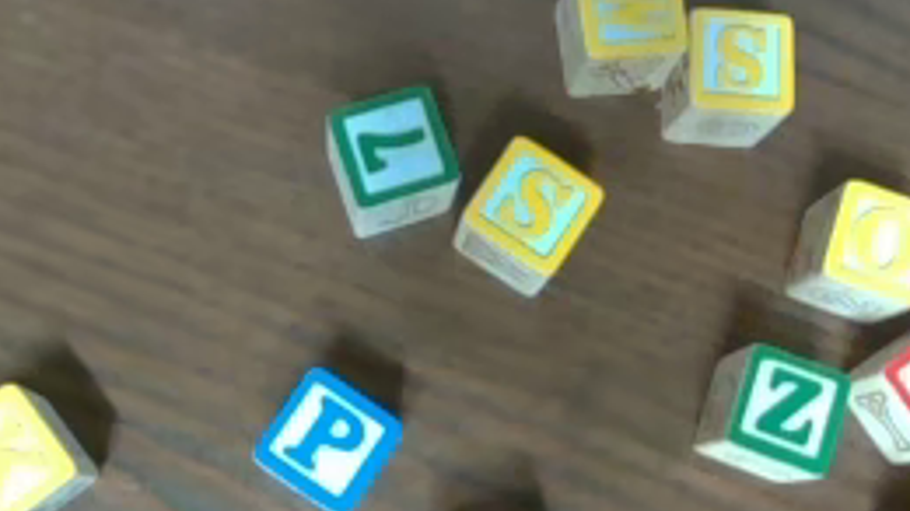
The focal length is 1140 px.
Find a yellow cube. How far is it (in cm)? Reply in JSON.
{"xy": [530, 211], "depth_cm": 31.4}
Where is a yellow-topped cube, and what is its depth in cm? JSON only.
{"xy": [624, 29], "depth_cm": 32.3}
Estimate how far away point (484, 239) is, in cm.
31.5
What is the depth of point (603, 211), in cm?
34.7
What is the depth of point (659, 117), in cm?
35.1
